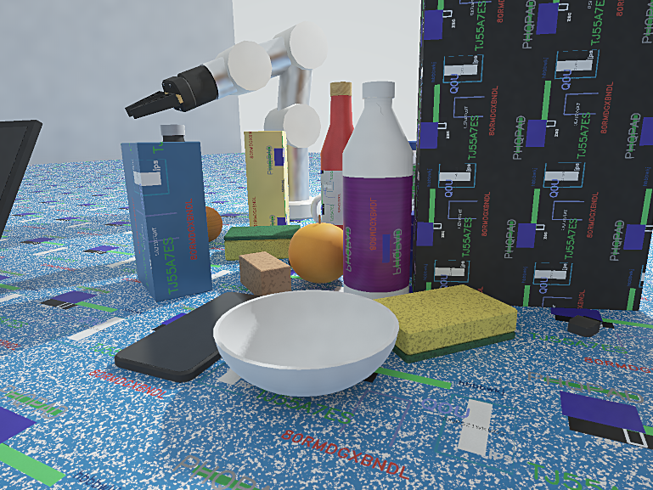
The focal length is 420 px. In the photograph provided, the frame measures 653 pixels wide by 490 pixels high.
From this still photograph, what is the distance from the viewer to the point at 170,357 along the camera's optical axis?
0.299m

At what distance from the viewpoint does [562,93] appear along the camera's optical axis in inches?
13.83

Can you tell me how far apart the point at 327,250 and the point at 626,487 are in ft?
0.983

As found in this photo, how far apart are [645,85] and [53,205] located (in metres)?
1.238

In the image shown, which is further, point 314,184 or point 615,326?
point 314,184

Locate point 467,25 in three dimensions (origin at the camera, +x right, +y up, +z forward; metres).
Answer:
(0.117, 0.181, 0.349)

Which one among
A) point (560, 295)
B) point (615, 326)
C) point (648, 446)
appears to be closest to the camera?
point (648, 446)

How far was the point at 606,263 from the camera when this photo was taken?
379mm

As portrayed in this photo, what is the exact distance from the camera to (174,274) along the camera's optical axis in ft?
1.408

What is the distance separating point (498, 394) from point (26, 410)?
290mm

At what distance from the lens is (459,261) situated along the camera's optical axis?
39.7cm

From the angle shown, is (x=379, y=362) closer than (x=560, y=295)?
Yes

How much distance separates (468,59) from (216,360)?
31.6 centimetres

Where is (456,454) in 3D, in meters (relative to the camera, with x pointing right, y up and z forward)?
(0.066, -0.106, 0.215)

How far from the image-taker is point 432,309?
0.331 m

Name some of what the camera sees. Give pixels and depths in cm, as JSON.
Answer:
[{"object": "plug", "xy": [584, 326], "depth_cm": 33.6}, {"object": "sponge", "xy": [448, 322], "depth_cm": 30.9}, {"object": "phone", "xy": [181, 343], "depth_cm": 32.0}, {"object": "box", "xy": [264, 273], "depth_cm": 41.5}]

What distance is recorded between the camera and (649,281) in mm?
463

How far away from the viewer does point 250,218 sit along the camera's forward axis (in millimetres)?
687
